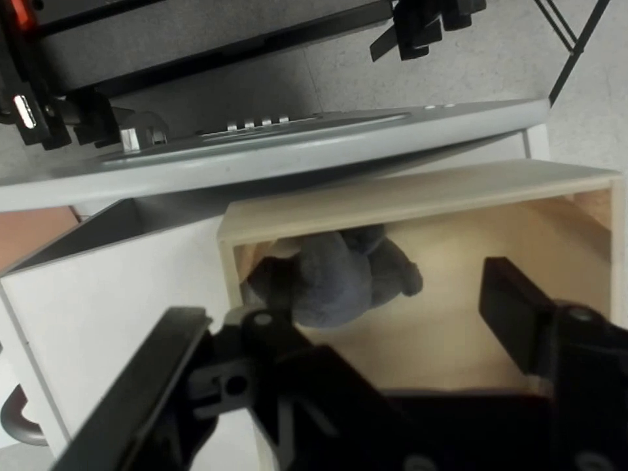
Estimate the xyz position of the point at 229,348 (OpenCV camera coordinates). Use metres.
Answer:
(-0.021, 0.028, 0.117)

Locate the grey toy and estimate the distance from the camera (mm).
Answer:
(338,280), 163 mm

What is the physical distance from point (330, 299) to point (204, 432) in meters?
0.064

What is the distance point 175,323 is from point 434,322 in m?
0.142

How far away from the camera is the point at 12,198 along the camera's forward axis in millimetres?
166

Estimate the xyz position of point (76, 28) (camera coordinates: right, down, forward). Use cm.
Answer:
(-15.1, -13.2, 30.3)

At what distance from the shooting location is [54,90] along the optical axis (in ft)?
1.024

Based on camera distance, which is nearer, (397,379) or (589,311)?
(589,311)

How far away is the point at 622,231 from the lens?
0.159 m

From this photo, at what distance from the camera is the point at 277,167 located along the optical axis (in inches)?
6.17

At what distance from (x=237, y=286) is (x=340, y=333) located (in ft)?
0.265

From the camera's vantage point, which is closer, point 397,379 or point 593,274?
point 593,274

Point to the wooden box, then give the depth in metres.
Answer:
(426, 190), 0.175 metres

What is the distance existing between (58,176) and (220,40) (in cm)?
18.5

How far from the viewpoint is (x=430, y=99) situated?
998 mm

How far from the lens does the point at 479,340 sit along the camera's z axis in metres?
0.228

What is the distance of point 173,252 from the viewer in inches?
8.38

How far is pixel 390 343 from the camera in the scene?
8.89 inches

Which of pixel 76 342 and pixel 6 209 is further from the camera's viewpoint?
pixel 76 342
